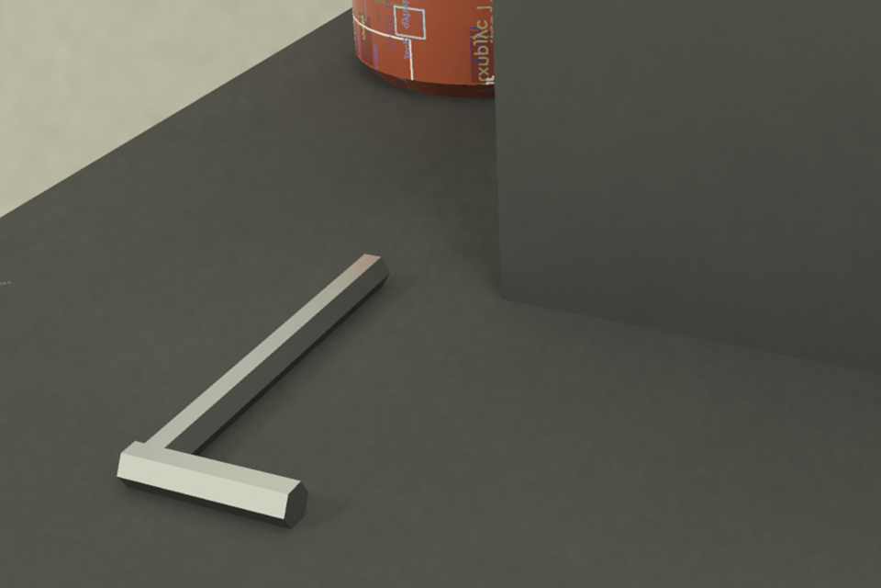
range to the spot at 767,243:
27.1 centimeters
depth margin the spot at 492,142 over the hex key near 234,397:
12.5 centimeters
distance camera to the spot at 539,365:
28.0 centimeters
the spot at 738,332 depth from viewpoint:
28.2 centimeters
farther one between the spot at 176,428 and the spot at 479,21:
The spot at 479,21
